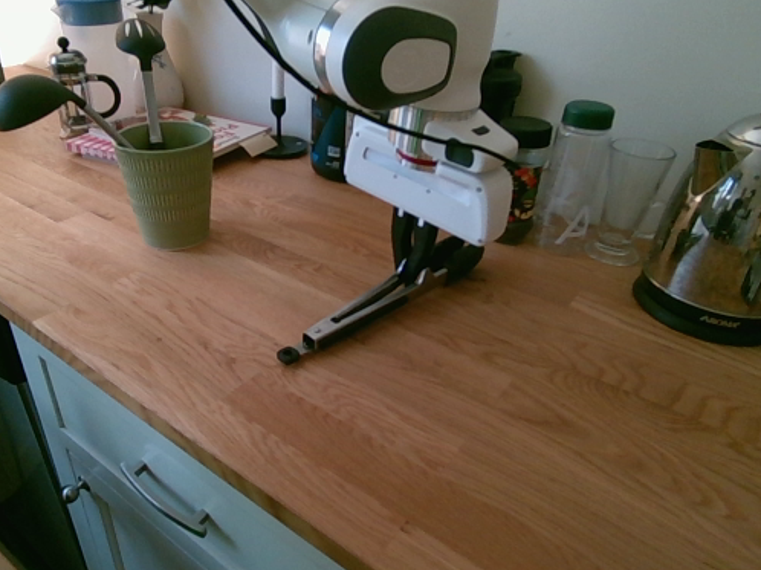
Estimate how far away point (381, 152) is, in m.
0.66
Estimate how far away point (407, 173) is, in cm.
64.3
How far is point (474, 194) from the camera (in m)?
0.58
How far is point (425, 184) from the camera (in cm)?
62.7
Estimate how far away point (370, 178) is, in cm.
68.2
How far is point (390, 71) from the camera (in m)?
0.49
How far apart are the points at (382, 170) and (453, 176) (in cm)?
9.5
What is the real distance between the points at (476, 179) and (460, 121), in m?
0.06
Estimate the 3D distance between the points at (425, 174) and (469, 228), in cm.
7.3
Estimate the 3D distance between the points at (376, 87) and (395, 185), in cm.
17.2
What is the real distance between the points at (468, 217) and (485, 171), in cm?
5.0
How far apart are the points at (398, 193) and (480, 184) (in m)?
0.11
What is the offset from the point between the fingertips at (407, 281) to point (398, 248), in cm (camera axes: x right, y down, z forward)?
-1.4, -3.9, -2.3
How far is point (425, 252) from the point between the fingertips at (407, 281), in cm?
5.0
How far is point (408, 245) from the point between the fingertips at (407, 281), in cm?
5.6
